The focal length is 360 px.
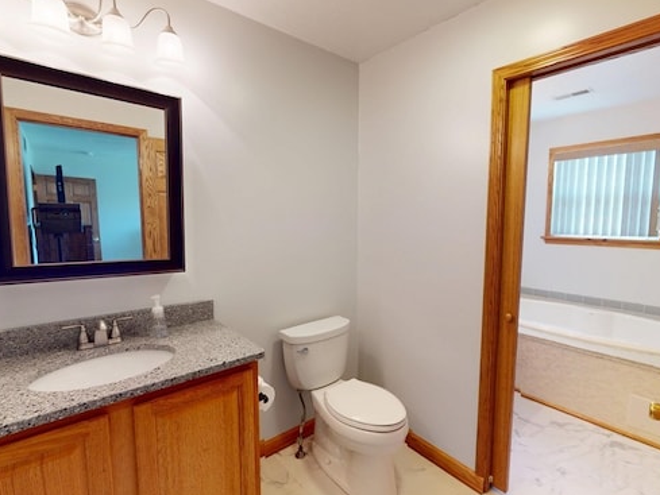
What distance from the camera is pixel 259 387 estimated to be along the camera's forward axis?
1.45m

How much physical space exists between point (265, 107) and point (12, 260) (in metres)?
1.23

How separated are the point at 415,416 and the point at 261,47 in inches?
86.3

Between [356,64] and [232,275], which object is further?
[356,64]

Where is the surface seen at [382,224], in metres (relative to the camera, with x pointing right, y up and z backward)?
(0.33, 0.14, -2.16)

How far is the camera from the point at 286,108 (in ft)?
6.44

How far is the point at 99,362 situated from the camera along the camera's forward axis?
140cm

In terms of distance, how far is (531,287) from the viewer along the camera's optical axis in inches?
140

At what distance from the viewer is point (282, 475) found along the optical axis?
75.0 inches

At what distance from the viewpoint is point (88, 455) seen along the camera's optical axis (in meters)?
1.06

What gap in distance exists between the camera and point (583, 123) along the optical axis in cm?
314

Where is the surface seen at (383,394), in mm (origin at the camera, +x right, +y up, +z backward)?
(286, -758, -1821)

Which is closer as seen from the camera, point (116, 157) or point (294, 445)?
point (116, 157)

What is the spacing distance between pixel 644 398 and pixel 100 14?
3.38 m

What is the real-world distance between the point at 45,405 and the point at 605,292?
3.78 meters

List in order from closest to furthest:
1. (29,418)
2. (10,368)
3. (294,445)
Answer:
(29,418) → (10,368) → (294,445)

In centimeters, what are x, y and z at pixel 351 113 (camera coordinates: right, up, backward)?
(14, 83, -223)

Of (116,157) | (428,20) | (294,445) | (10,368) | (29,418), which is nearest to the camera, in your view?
(29,418)

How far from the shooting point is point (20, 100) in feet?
4.24

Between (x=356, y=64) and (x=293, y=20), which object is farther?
(x=356, y=64)

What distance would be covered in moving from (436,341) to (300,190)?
1.13 meters

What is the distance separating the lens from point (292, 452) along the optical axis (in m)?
2.08

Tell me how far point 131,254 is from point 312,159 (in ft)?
3.45
